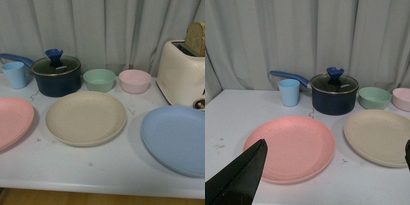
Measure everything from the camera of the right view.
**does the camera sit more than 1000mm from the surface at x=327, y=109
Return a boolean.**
False

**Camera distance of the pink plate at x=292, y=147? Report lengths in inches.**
17.6in.

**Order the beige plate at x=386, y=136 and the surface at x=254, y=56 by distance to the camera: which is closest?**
The beige plate at x=386, y=136 is closer.

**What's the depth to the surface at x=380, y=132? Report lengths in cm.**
48.8cm or so.

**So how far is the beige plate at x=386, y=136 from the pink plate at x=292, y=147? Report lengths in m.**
Somewhere around 0.265m.

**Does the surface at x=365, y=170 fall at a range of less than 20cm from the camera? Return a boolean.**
False

